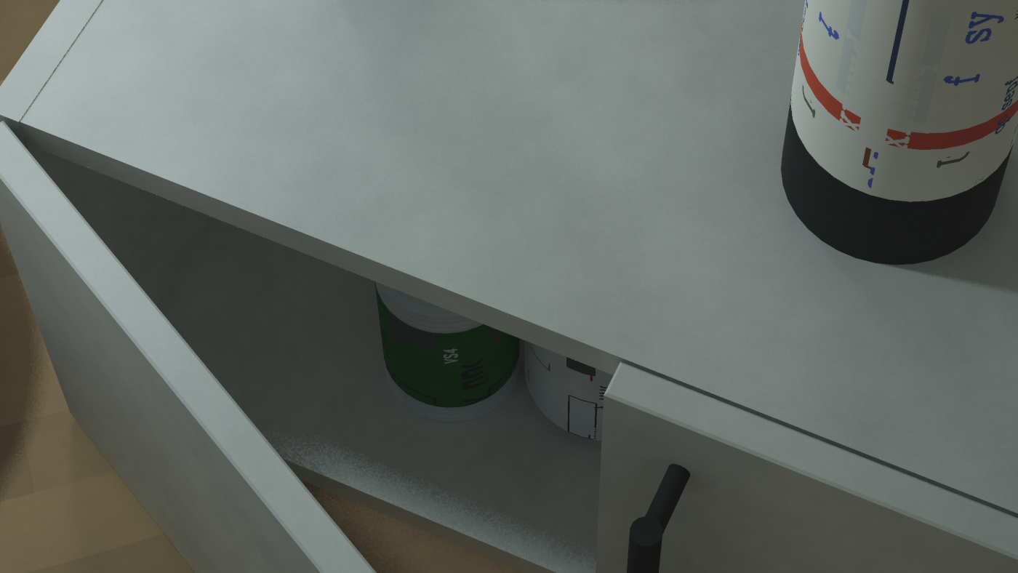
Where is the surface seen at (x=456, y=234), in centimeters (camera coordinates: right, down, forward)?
(-1.8, -1.8, 81.8)

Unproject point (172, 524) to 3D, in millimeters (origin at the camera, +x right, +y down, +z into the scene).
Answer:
(-136, 96, 958)

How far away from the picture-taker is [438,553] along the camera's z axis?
38.88 inches

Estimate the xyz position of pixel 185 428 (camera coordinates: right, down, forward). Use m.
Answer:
(-0.111, 0.049, 0.810)

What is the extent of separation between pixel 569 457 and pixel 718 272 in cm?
20.5

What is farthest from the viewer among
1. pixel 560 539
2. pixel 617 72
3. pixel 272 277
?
pixel 272 277

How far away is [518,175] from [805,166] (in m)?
0.103

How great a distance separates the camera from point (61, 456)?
3.323ft

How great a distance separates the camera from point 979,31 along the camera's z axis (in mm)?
697

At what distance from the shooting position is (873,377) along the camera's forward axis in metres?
0.787

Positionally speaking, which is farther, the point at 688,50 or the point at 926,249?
the point at 688,50

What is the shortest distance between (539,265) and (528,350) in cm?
16.4

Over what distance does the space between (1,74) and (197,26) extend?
28.1 centimetres

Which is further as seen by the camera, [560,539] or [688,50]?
[560,539]

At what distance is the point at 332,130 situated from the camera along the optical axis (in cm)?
84.1

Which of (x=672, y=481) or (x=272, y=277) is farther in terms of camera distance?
(x=272, y=277)

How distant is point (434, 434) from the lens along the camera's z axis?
1000 mm

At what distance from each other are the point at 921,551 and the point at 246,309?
36.5 cm

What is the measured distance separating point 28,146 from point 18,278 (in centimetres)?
21.0

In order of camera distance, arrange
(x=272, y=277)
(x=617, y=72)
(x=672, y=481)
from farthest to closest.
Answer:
(x=272, y=277), (x=617, y=72), (x=672, y=481)

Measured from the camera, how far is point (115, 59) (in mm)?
858

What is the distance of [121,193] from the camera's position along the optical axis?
954 mm

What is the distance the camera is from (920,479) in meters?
0.771
